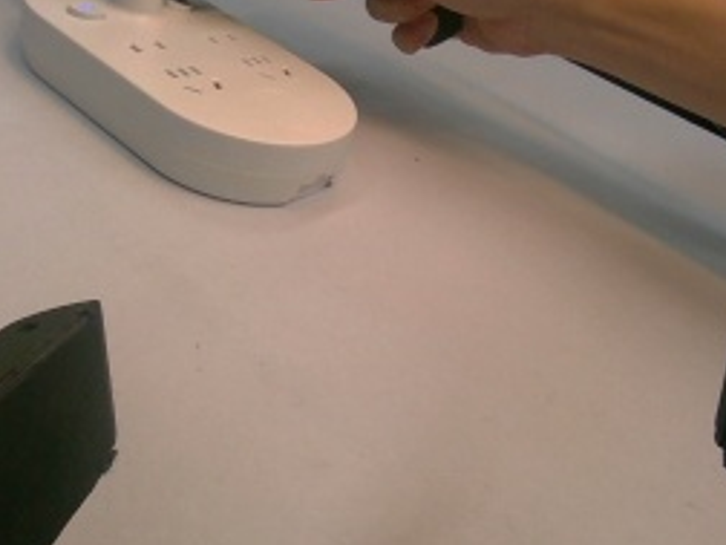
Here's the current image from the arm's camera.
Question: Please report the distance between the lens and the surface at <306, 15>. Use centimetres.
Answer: 45.3 cm

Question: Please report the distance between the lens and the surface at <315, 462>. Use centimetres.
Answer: 17.6 cm

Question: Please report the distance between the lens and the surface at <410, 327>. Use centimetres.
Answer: 23.3 cm

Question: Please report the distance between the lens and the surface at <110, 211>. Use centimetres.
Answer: 23.0 cm

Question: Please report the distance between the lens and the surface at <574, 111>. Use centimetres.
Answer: 47.6 cm

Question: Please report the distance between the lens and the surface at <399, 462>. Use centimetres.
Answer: 18.5 cm

